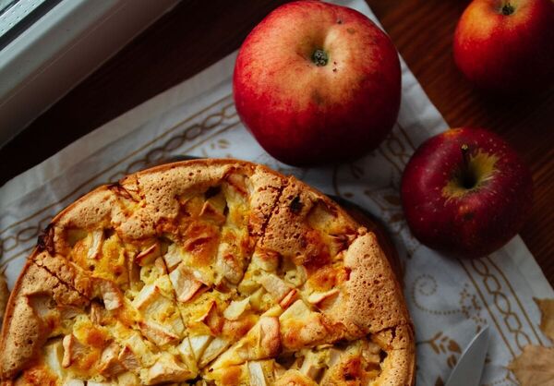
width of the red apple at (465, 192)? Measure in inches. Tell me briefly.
2.7 inches
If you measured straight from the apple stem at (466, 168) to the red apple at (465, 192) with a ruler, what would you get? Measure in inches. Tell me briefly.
Around 0.6 inches.
